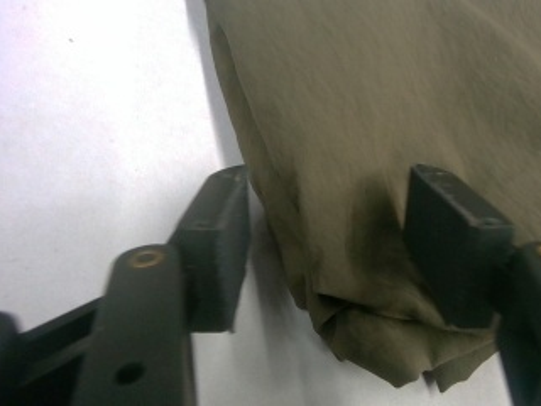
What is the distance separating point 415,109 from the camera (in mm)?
108

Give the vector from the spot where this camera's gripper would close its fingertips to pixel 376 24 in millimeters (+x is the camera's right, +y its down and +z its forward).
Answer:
(15, -63, 2)

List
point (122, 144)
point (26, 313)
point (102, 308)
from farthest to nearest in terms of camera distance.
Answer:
point (122, 144) > point (26, 313) > point (102, 308)

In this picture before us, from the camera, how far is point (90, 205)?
0.344 feet

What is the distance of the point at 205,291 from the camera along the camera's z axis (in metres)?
0.07

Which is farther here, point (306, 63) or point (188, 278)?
point (306, 63)

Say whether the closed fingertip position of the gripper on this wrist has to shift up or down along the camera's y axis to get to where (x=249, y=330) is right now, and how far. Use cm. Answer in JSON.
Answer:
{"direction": "down", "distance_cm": 2.9}

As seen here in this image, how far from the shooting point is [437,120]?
0.361ft

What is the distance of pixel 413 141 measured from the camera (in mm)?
104

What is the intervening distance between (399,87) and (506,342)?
7.6 cm

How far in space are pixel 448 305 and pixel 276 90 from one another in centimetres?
6.6

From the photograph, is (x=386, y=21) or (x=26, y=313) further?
(x=386, y=21)

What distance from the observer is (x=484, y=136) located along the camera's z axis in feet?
0.36

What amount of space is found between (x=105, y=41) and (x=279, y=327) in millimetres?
106

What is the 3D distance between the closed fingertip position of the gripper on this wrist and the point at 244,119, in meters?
0.04

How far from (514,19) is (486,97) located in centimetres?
7.0

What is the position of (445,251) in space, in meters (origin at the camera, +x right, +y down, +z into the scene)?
(0.036, 0.010, 0.072)

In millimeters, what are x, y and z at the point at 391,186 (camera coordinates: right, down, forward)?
(32, -4, 95)

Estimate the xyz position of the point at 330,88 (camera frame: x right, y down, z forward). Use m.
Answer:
(0.016, -0.031, 0.098)

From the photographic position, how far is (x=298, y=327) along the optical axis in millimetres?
108

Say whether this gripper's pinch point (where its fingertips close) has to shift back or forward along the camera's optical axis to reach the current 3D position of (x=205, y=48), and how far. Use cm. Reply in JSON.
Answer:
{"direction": "forward", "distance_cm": 2.2}

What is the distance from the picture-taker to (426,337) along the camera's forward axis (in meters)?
0.09

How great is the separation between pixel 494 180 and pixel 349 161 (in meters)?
0.05

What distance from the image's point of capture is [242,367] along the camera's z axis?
10.0cm

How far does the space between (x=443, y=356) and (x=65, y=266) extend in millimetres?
101

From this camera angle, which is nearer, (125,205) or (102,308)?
(102,308)

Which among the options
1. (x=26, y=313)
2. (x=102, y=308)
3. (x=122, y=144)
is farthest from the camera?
(x=122, y=144)
